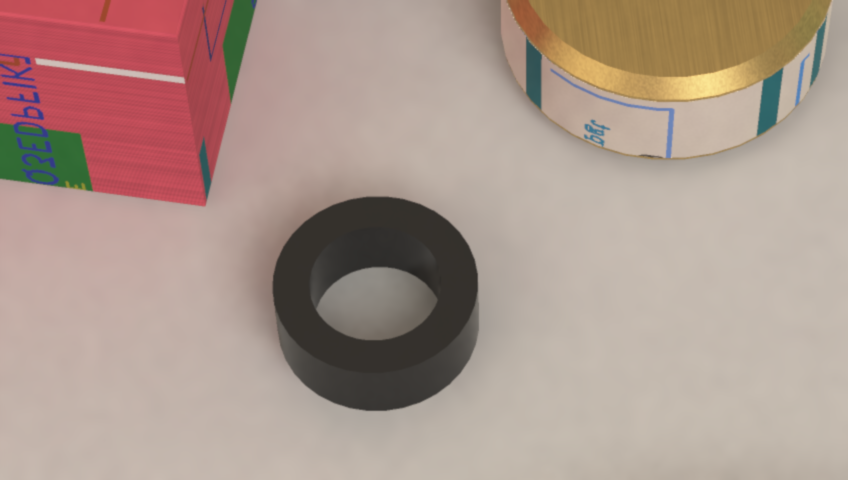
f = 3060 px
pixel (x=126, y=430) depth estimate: 0.744 m
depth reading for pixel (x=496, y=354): 0.752 m
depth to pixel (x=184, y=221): 0.775 m
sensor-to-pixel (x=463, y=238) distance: 0.748 m
